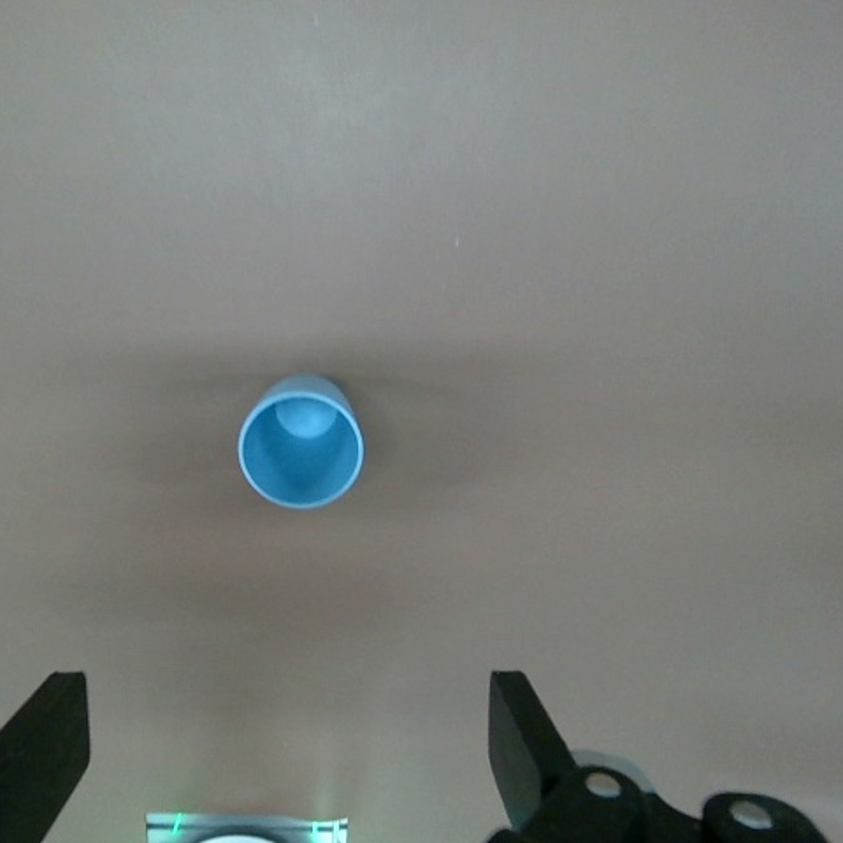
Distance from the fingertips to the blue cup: 37 centimetres.
